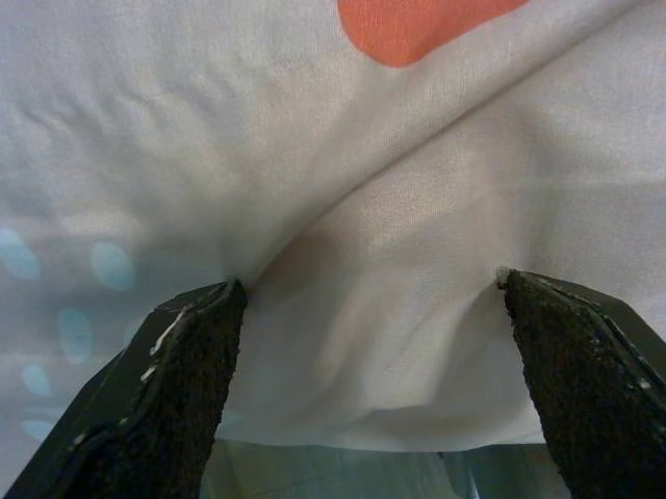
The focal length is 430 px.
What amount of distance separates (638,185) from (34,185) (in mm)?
137

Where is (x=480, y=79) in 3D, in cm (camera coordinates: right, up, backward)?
(2.6, 3.4, -8.3)

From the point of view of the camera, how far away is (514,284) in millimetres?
102

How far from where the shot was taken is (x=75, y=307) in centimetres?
10.9

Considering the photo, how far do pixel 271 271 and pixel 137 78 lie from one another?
0.054m

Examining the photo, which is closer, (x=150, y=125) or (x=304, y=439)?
(x=150, y=125)

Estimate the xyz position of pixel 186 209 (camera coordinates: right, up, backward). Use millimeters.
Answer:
(-37, 10, -97)

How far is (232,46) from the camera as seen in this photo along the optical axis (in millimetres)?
84

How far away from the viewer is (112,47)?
85 mm

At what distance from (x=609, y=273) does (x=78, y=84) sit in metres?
0.127

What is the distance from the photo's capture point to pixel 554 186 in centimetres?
9.4

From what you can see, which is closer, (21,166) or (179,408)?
(179,408)

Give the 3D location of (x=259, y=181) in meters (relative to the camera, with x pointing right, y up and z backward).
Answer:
(-0.019, 0.016, -0.094)

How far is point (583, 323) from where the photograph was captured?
0.243ft

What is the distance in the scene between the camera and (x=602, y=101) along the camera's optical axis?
0.276 ft

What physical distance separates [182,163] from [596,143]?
0.089 meters

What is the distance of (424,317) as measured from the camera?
0.109 metres

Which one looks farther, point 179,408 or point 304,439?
point 304,439

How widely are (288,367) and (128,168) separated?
0.065m

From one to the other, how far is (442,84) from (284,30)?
0.033m

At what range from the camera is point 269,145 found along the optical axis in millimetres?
89
